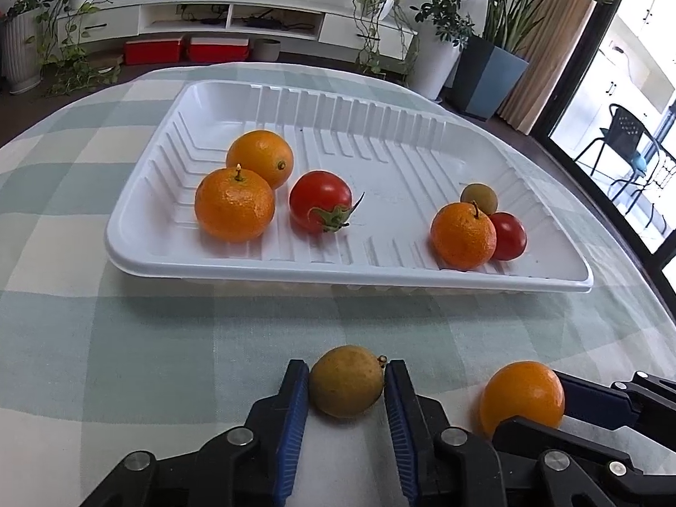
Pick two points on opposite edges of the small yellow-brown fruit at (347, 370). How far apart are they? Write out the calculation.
Real size ~ 3.0 cm
Edges: (342, 420), (350, 344)
Size in the image = sqrt((350 - 342)**2 + (420 - 344)**2) = 76 px
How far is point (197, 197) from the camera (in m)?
0.162
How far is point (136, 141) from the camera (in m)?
0.215
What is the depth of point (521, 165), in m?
0.398
